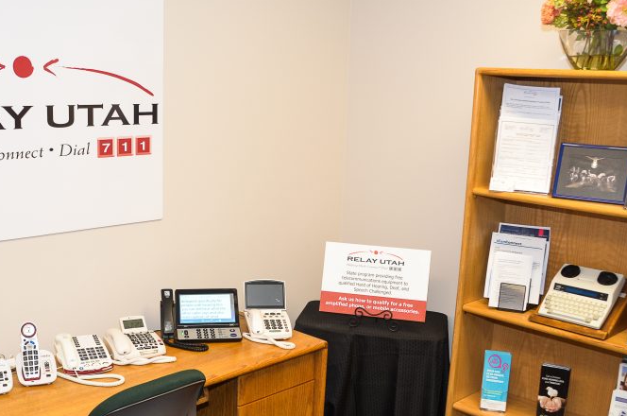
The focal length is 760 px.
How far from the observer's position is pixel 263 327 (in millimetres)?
3138

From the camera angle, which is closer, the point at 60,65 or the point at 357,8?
the point at 60,65

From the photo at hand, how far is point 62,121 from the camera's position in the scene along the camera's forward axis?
2.79 m

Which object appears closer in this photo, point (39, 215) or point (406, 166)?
point (39, 215)

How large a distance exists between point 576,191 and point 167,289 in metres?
1.65

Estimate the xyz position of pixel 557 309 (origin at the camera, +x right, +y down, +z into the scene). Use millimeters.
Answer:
(943, 395, 2993)

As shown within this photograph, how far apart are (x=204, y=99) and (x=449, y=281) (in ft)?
4.77

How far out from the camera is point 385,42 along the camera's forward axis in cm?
375

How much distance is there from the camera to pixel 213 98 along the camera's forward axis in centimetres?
331

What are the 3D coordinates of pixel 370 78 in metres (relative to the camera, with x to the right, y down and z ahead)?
(0.28, -0.64, 3.83)

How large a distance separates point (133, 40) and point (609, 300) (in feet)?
6.84

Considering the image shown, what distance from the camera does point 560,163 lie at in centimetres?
301

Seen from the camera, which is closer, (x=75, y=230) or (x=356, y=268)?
(x=75, y=230)

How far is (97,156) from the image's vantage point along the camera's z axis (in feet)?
9.53

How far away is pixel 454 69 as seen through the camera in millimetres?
3524

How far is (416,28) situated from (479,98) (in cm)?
72

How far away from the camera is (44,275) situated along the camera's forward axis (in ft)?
9.29

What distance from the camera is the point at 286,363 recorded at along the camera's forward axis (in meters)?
3.05

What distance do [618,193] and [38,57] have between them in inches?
85.9

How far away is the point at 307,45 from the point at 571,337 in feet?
5.90

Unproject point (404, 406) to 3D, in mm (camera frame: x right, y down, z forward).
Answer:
(405, 882, 3374)
